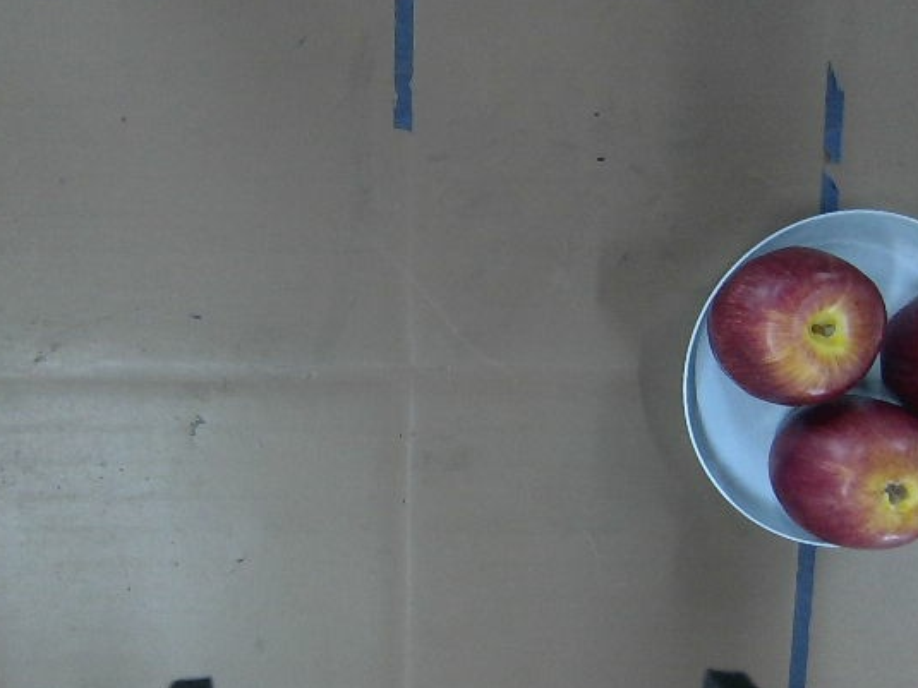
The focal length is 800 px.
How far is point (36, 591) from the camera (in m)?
0.458
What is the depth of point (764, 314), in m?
0.379
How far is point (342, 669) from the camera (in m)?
0.465
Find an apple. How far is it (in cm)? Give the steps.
Position in the image: (797, 319)
Edges: (739, 267), (856, 384)
Size in pixels = √((856 − 739)² + (384 − 267)²) = 165 px
Actual size ≈ 7.8 cm
Depth = focal length × actual size / size in pixels = 800 × 7.8 / 165 = 37.8 cm
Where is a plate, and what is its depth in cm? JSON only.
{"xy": [893, 247], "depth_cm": 43.2}
